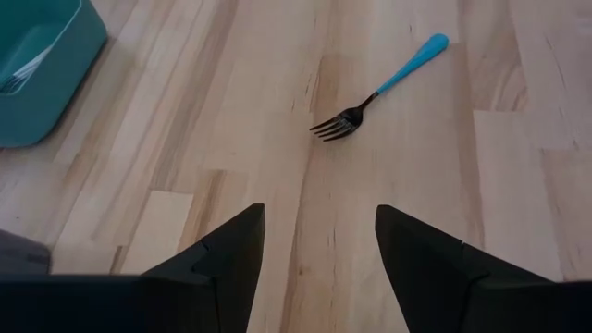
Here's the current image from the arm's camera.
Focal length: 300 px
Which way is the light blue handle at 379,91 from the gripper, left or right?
right

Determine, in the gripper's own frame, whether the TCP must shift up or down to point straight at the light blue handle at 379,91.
up

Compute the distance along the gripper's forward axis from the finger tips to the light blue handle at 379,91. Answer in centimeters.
around 18.8 centimeters

